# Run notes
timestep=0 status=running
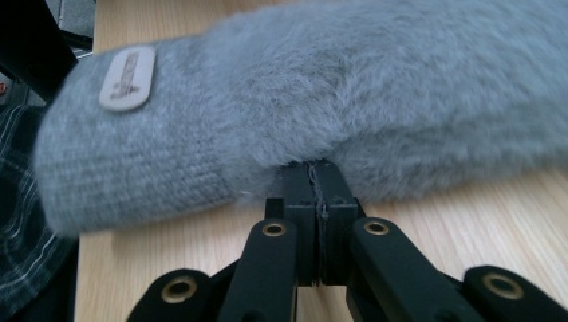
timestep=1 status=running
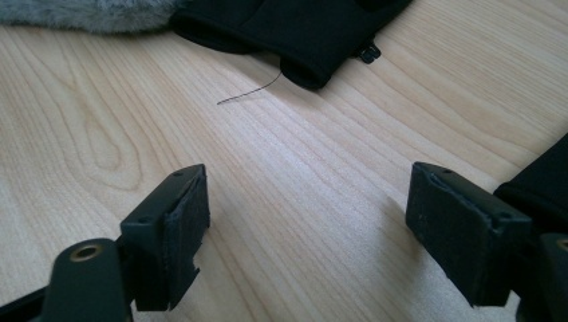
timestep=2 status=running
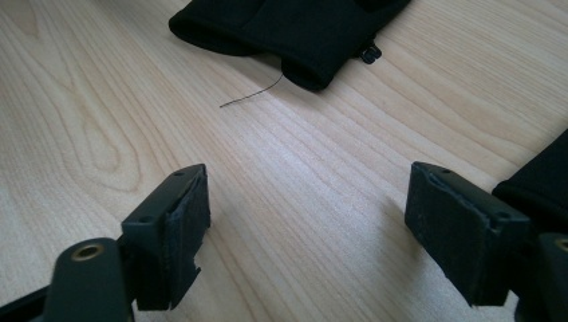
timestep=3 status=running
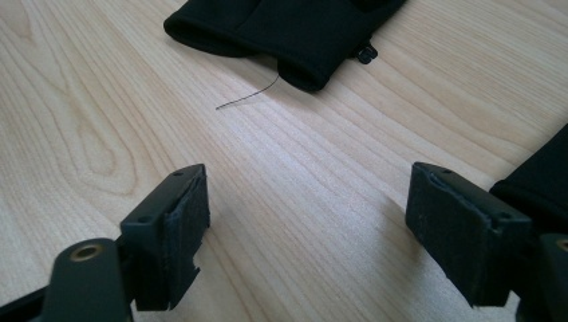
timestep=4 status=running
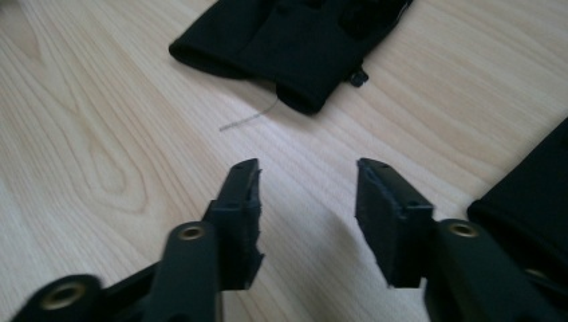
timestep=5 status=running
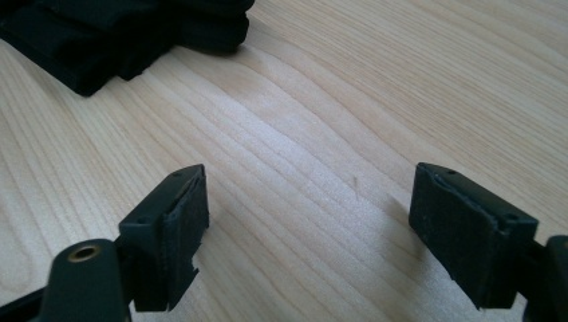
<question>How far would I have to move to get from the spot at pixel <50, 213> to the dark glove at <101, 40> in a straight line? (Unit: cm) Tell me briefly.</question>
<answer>Approximately 7.6 centimeters.</answer>
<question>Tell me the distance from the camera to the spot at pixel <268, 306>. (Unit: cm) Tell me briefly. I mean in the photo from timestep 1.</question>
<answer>Close to 9.1 centimeters.</answer>
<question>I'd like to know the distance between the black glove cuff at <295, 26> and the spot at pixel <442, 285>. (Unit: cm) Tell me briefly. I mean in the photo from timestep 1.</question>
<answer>Best guess: 12.1 centimeters.</answer>
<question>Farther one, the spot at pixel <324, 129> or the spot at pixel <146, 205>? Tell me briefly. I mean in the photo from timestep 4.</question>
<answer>The spot at pixel <324, 129> is further away.</answer>
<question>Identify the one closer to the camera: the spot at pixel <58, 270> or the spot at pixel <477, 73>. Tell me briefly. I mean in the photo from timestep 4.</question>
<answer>Closer: the spot at pixel <58, 270></answer>
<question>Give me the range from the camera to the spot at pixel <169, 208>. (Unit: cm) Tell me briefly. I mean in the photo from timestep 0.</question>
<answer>It's 9.7 centimeters away.</answer>
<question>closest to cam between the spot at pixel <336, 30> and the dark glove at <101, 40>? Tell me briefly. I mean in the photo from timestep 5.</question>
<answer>the dark glove at <101, 40></answer>
